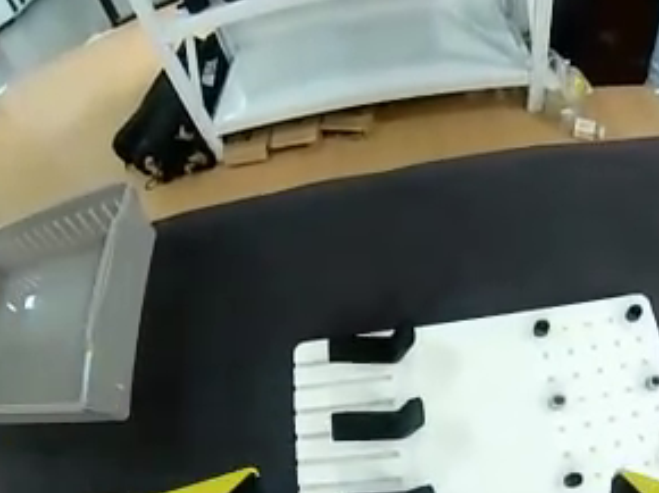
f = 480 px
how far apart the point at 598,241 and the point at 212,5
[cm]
131.8 cm
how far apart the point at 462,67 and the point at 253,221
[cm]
126.6 cm
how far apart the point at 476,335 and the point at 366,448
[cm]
12.2 cm
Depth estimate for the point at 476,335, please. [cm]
35.6 cm
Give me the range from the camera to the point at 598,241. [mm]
378 mm
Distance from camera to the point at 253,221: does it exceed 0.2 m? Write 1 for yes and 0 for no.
1
